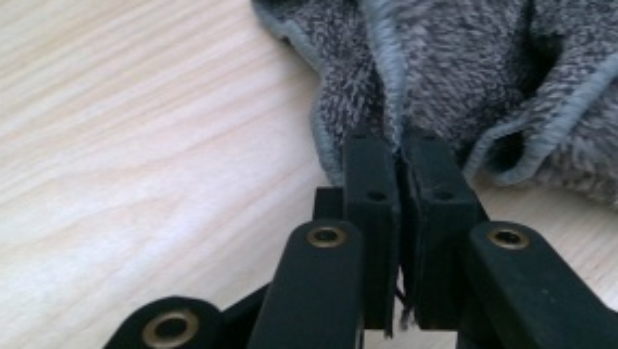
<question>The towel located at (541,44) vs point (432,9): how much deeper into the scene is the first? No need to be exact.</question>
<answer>The difference in camera distance, the towel located at (541,44) minus point (432,9), is 0.02 m.</answer>
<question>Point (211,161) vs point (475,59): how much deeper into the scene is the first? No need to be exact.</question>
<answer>The difference in camera distance, point (211,161) minus point (475,59), is 0.04 m.</answer>
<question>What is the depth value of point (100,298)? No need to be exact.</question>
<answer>The distance between the lens and point (100,298) is 0.14 m.</answer>
